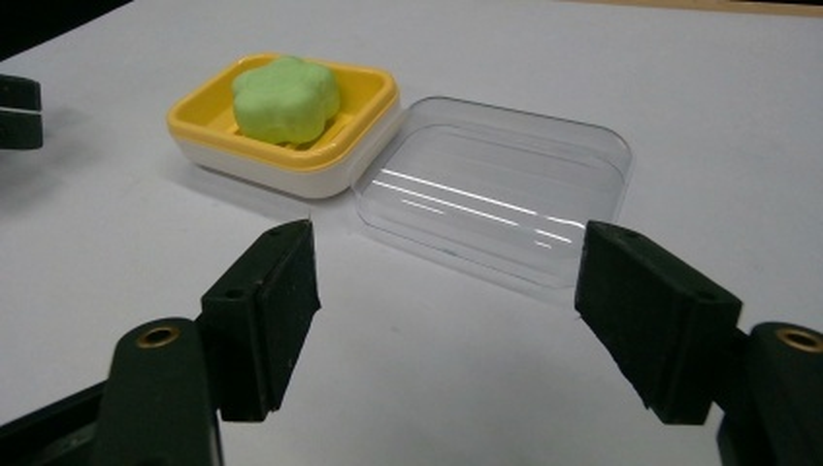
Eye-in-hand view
Suppose the robot picks up the lid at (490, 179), then the lumpy green toy. Which way does its hand move between the picks, right or left?
Answer:
left
Which direction should a lid resting on the lumpy green toy be shifted in the image to cover the lid instead, right or left?
Answer:
right
Sweeping upward from the bottom border of the picture, would the lumpy green toy be reached before the lid?
Answer:
no
